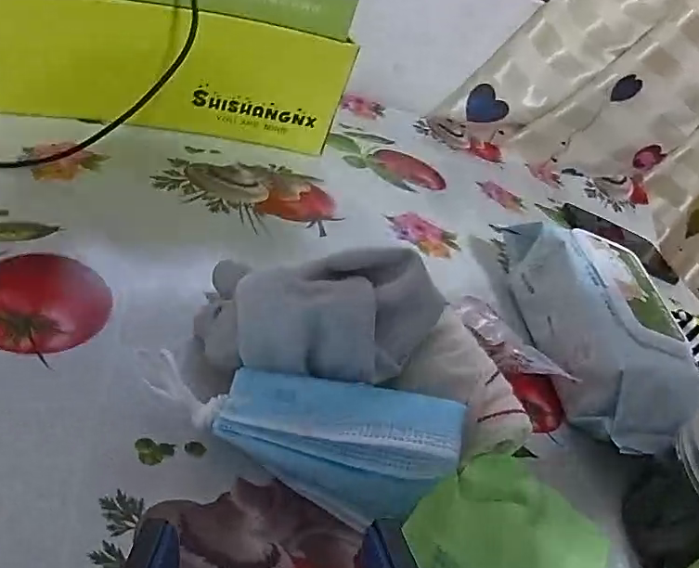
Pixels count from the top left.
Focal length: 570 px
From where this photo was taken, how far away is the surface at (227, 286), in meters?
0.223m from the camera.
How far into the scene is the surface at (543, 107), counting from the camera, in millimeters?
606mm or so.
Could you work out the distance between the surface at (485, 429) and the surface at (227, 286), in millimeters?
Straight line: 114mm.
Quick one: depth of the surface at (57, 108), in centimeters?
That's 36.2cm.
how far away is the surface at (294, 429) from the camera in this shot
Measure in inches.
Roughly 7.2in.
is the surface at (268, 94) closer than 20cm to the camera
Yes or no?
No.
